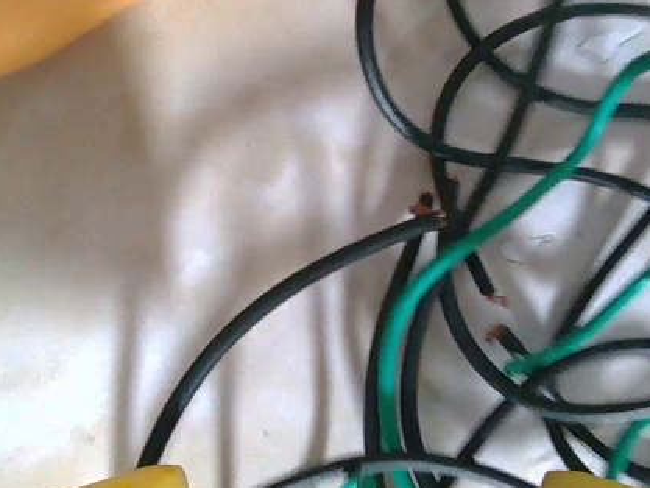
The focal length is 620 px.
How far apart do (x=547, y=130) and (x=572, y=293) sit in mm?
36

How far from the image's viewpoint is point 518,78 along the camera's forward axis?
0.13m

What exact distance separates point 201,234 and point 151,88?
3.0 centimetres

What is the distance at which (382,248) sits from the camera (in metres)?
0.12

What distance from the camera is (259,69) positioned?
125mm

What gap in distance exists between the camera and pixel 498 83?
13.2 cm

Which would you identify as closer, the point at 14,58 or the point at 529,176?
the point at 14,58

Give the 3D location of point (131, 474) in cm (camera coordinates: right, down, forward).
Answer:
(-2.8, 3.3, 8.8)

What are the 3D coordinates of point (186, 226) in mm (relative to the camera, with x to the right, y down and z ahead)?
(-26, -3, 118)

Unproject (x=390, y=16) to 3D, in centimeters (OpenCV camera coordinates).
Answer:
(1.4, -4.8, 13.1)

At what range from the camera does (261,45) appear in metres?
0.13

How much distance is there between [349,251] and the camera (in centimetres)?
11.9

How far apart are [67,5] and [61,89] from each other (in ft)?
0.06

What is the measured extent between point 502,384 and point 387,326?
0.03m

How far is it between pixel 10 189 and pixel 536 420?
0.11 meters

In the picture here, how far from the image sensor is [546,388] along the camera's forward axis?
0.392ft

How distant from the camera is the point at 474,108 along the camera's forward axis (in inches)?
5.10

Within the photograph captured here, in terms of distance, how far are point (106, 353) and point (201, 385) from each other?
0.71 inches

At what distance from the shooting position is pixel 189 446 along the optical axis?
111 millimetres

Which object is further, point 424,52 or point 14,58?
point 424,52

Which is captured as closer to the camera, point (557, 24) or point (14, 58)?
point (14, 58)
